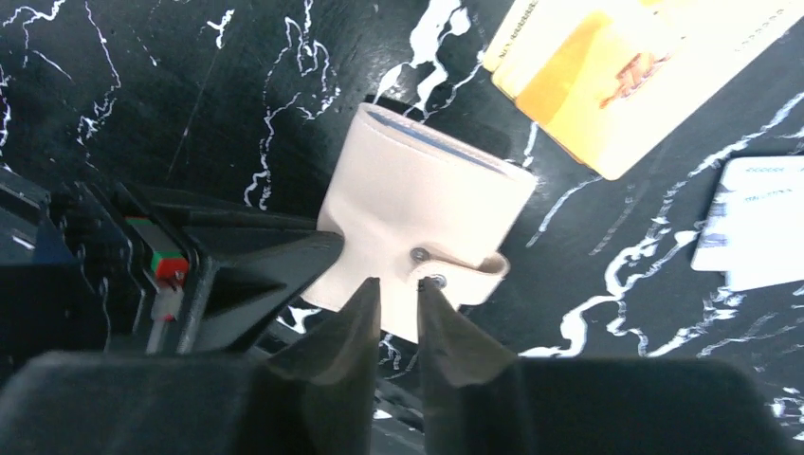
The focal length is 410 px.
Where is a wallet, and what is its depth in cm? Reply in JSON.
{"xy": [426, 199], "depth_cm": 16.9}
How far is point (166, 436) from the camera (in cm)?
3.0
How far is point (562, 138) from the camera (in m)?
0.160
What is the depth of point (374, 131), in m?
0.160
